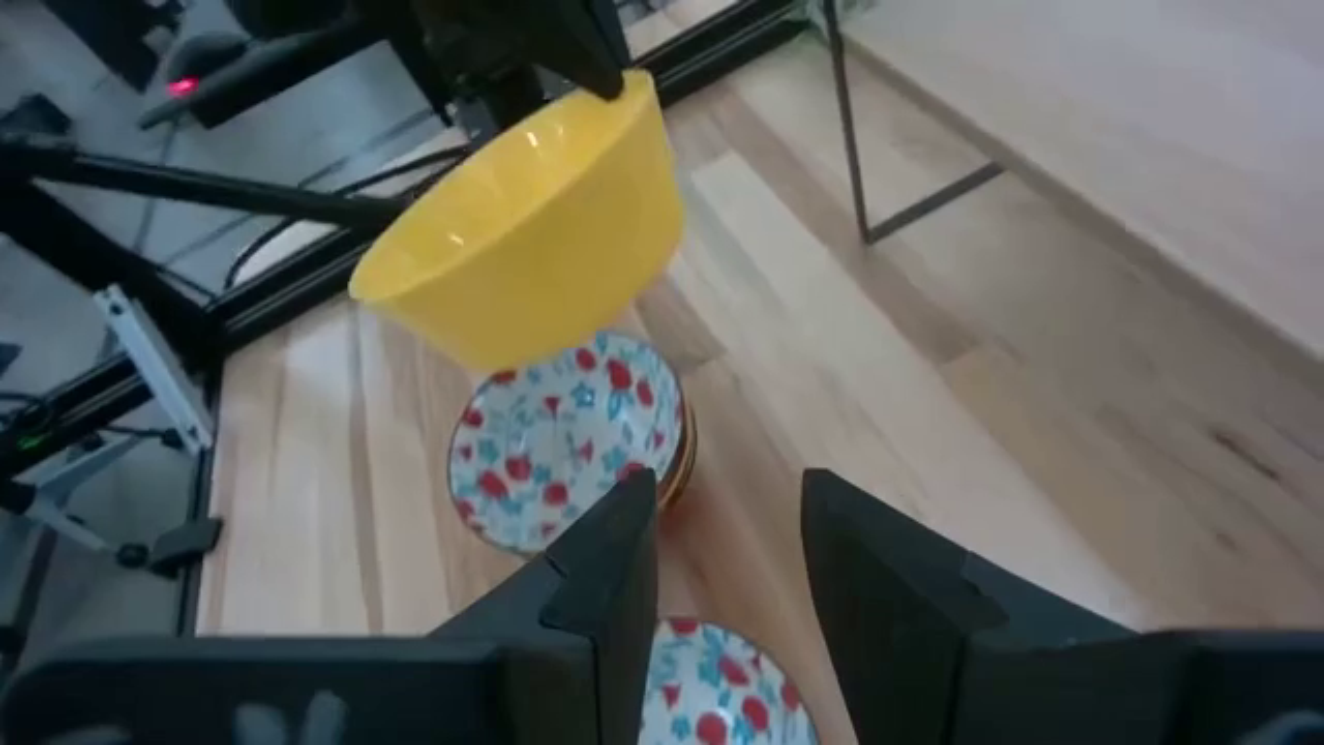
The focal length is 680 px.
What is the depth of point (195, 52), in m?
0.95
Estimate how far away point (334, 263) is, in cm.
62.0
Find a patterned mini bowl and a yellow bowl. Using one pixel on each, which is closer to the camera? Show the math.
Patterned mini bowl: at (572, 421), depth ~ 37.1 cm
Yellow bowl: at (530, 245), depth ~ 17.4 cm
Comparison: 17.4 < 37.1
Closer to the camera: yellow bowl
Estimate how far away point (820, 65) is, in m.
0.57
